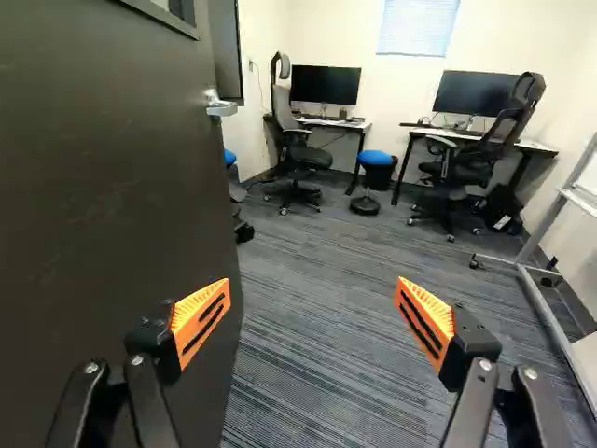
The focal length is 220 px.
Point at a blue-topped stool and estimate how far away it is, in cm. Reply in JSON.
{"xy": [380, 163], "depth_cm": 197.9}
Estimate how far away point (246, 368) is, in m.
1.00
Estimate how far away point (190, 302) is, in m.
0.14
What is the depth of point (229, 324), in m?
0.91
